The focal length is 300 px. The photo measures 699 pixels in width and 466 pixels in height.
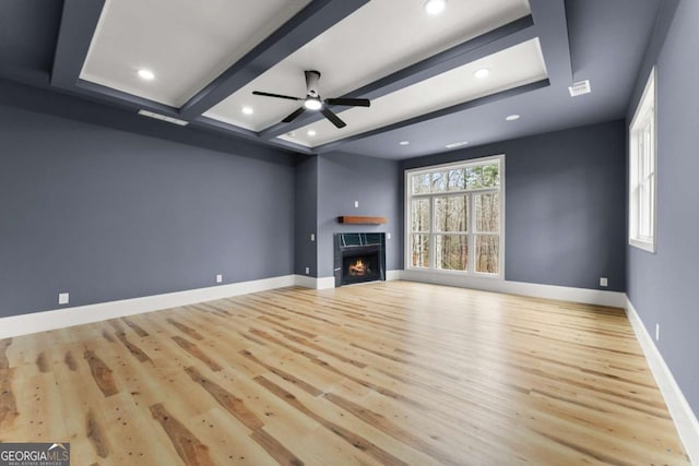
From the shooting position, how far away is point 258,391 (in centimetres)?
224

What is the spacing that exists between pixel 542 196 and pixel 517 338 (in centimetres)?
312

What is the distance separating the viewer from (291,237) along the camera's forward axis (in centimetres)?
659

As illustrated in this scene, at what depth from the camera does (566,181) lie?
5074 millimetres

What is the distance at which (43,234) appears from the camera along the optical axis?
3680mm

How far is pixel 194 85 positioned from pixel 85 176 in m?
1.95

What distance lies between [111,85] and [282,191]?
3.25 meters

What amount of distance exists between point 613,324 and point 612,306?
1170mm

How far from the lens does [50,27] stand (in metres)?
2.62

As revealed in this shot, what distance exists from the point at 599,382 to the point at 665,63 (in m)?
2.42

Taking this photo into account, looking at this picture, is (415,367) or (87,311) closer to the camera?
(415,367)

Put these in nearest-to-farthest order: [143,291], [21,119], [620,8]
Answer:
[620,8], [21,119], [143,291]

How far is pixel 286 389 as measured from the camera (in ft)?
7.44

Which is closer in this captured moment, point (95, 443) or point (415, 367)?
point (95, 443)

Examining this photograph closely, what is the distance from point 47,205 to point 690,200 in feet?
19.6

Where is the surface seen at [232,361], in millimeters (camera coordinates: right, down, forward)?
(-1071, 1176, 2750)

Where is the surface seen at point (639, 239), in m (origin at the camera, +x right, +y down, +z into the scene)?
(3.54, 0.08, 3.68)

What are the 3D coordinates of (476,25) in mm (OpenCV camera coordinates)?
(1084, -1767, 2566)

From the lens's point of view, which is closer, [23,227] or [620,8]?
[620,8]

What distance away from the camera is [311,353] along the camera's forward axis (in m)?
2.94

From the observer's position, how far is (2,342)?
3.25 metres

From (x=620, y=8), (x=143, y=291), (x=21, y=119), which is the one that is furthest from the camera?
(x=143, y=291)

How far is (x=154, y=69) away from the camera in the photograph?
3303mm
